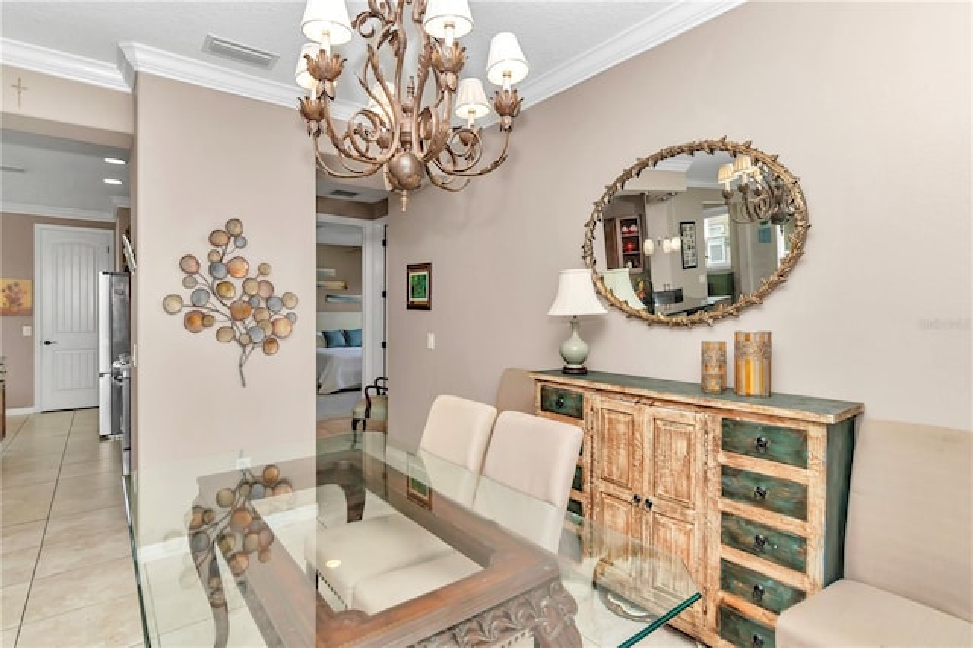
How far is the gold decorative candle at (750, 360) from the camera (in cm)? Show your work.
Edges: (753, 331), (753, 397)
Actual span ≈ 25.7 cm
Apparent span = 397 − 331 = 66 px
Focal length ≈ 510 px
Depth = focal length × actual span ÷ apparent span = 510 × 25.7 ÷ 66 = 198.6 cm
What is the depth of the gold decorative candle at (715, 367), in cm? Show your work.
Edges: (714, 340), (713, 394)
Actual span ≈ 21.9 cm
Apparent span = √((714 − 713)² + (394 − 340)²) = 54 px
Depth = focal length × actual span ÷ apparent span = 510 × 21.9 ÷ 54 = 206.8 cm
